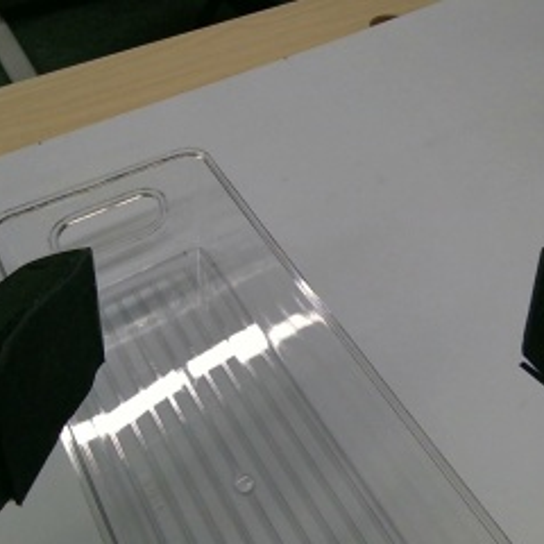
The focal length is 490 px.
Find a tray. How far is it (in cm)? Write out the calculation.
Location: (245, 438)
Opposite edges: (91, 503), (331, 316)
Size in pixels = sqrt((331 - 91)^2 + (503 - 316)^2) = 304 px
Physical size: about 14.3 cm
Distance from the camera = focal length * physical size / size in pixels = 490 * 14.3 / 304 = 23.0 cm
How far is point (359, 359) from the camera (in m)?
0.256
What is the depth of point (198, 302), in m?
0.265
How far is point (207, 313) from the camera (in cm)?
26.1
